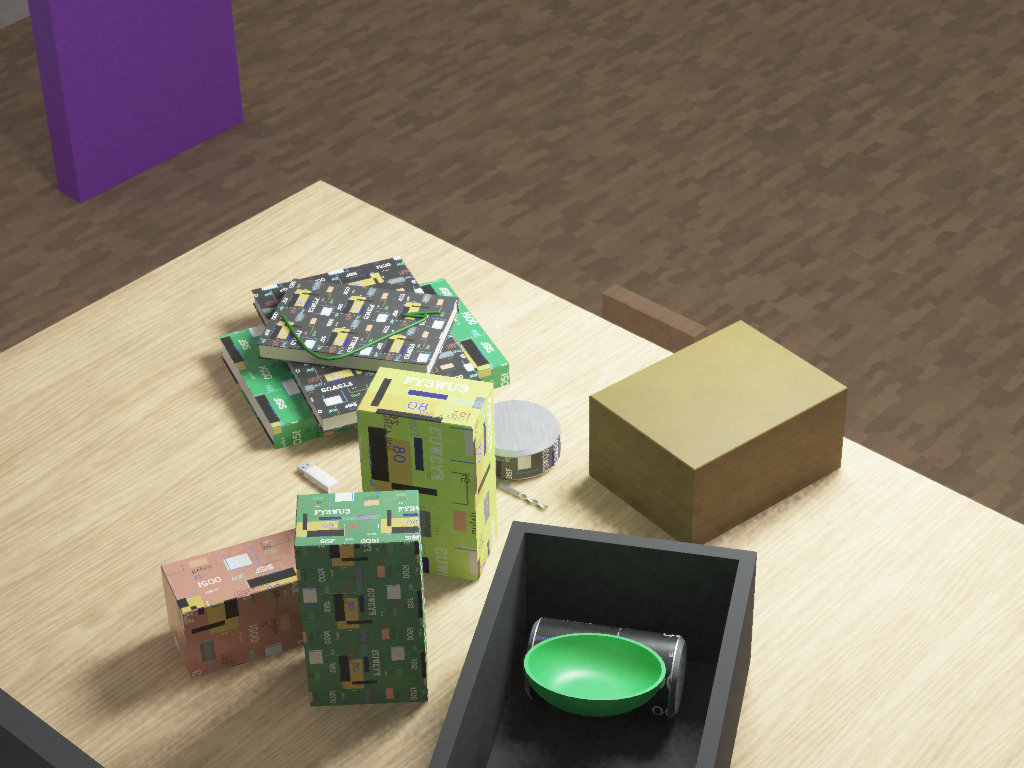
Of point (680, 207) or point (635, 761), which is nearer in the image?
point (635, 761)

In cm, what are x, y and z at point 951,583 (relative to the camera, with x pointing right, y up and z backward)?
(38.0, -17.2, -191.4)

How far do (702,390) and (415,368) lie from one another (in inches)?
11.13

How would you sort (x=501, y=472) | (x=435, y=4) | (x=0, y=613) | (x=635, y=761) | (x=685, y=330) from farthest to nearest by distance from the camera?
(x=435, y=4)
(x=685, y=330)
(x=501, y=472)
(x=0, y=613)
(x=635, y=761)

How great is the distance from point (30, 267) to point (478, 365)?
6.491ft

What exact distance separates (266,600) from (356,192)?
235.9cm

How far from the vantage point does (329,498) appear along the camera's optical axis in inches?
68.97

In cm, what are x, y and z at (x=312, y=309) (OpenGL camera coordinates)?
(-19.5, 7.3, -216.4)

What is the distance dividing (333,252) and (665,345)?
1.00 metres

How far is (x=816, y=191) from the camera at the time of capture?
4.09 m

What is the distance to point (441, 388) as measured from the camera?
187.0cm

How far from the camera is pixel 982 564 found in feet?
6.34

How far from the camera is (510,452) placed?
2.02m

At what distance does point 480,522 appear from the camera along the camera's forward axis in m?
1.90

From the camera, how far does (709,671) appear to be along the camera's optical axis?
1.83 meters

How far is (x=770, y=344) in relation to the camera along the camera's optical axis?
2.05 metres

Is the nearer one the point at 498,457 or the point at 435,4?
the point at 498,457

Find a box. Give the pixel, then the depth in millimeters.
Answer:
[435,460], 1858 millimeters
